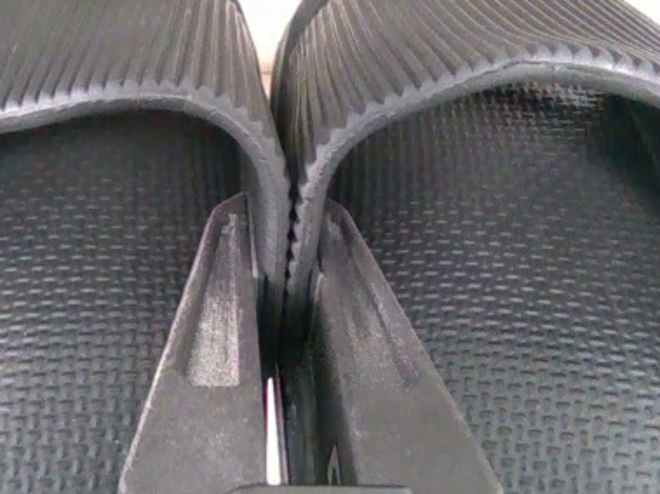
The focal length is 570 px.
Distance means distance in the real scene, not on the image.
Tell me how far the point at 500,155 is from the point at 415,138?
0.02 m

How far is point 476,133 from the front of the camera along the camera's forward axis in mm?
164

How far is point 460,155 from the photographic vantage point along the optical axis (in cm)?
15.9

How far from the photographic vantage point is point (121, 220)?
0.14 metres

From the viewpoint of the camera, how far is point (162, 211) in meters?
0.14

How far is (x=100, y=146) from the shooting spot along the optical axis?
0.14 metres

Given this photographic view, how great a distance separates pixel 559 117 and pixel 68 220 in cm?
13.6

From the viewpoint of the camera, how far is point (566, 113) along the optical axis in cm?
17.0

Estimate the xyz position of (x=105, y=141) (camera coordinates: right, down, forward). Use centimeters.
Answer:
(-6.0, -2.8, 14.4)

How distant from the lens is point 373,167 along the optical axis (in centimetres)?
15.3

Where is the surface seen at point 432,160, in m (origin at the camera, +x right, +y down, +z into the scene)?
(0.026, -0.023, 0.156)

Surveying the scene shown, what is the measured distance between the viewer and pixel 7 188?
0.436ft

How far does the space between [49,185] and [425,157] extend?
0.10m
